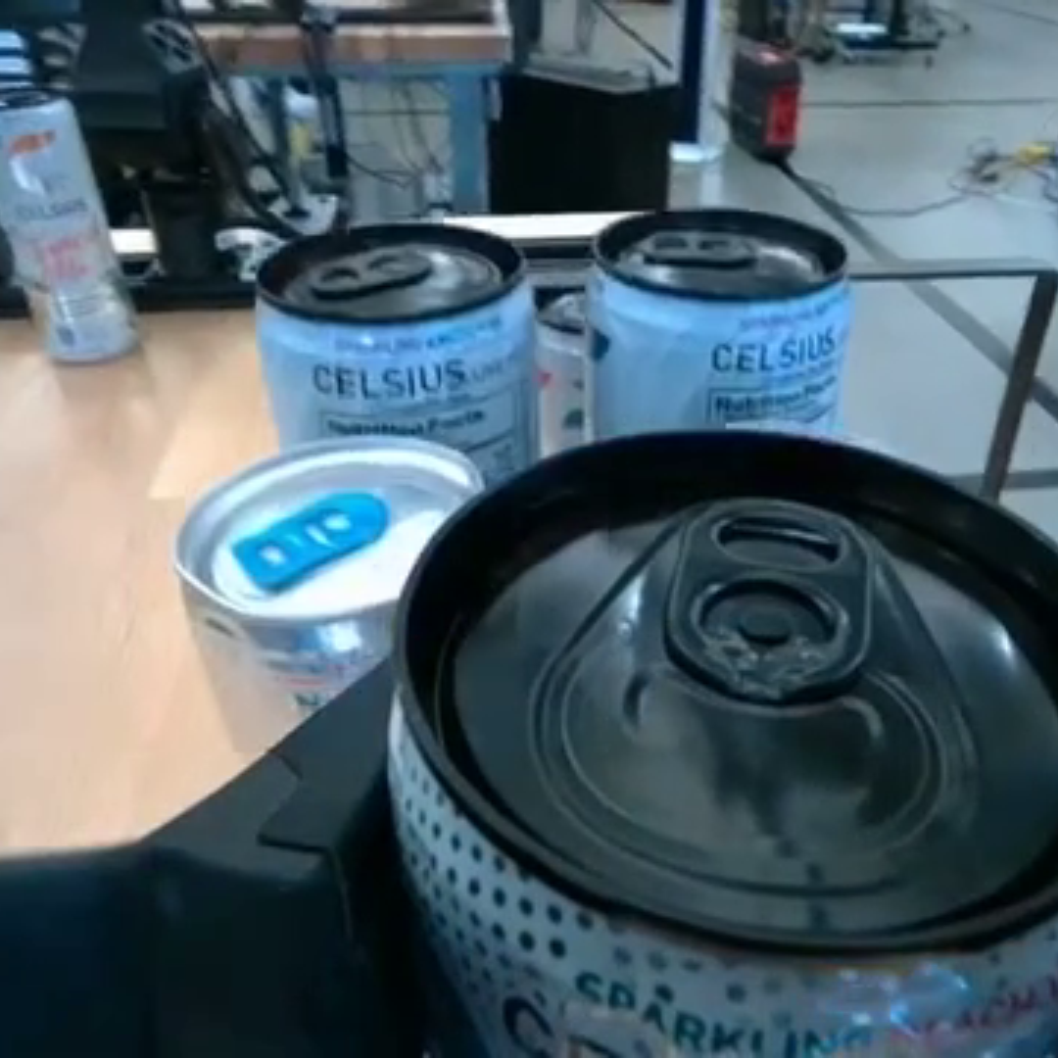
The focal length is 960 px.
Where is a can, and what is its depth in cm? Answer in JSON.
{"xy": [395, 312], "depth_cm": 17.8}
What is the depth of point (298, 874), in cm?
6.4
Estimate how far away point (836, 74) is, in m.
5.081
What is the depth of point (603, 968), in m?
0.062
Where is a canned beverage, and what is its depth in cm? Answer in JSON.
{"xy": [24, 136], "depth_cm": 53.5}
